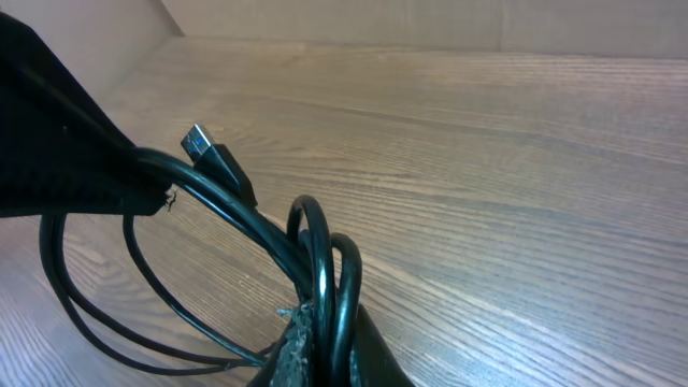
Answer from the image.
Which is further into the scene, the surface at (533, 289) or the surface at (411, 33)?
surface at (411, 33)

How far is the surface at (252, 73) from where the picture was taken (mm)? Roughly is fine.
718

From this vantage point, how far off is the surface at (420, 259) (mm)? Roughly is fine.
377

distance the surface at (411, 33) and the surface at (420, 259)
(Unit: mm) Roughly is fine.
399

